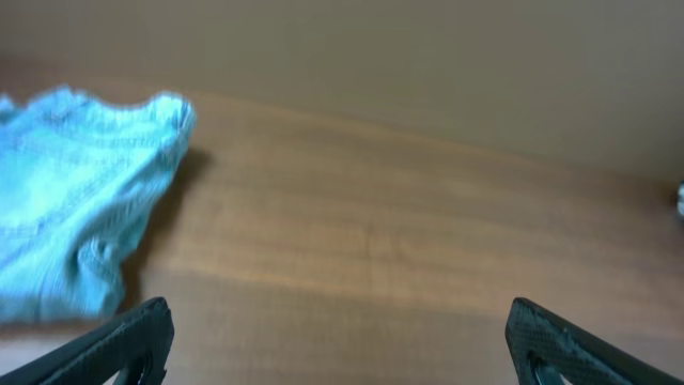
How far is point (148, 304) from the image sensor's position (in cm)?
8.6

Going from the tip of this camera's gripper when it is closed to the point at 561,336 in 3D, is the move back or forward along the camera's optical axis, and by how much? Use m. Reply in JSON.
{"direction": "back", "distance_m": 0.023}

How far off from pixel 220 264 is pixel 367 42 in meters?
0.405

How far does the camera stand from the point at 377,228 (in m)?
0.401

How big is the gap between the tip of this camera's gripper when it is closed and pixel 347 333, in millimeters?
207

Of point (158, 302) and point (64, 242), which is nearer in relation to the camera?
point (158, 302)

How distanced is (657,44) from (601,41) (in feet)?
0.301

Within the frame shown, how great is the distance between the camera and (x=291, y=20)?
1.705 feet

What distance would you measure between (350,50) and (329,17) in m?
0.057

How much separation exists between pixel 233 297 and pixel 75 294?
0.352ft

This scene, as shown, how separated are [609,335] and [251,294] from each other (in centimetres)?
35.6

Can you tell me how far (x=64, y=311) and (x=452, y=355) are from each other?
28.7 centimetres

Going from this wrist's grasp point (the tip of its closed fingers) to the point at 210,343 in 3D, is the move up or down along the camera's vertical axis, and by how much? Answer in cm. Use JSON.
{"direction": "down", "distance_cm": 7.6}

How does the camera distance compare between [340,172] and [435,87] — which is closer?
[340,172]

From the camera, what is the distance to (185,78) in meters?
0.574

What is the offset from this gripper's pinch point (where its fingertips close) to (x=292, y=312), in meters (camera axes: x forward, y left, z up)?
(0.193, 0.041, -0.066)

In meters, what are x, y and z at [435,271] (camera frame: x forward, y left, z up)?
(0.366, -0.098, -0.082)

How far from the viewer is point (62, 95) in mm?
384

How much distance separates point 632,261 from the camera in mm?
462

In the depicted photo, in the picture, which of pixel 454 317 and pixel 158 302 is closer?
pixel 158 302

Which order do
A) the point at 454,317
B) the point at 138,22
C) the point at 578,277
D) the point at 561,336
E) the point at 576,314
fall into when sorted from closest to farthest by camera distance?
the point at 561,336, the point at 454,317, the point at 576,314, the point at 578,277, the point at 138,22

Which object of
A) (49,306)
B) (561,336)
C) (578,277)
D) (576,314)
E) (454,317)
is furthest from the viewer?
(578,277)

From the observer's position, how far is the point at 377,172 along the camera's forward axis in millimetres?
498

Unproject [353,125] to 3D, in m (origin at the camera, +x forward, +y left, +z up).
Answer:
(0.605, -0.019, 0.118)

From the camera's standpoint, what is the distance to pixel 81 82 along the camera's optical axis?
521 mm

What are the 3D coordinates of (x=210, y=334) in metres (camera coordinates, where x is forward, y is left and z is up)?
(0.258, 0.099, -0.105)

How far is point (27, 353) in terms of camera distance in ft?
0.726
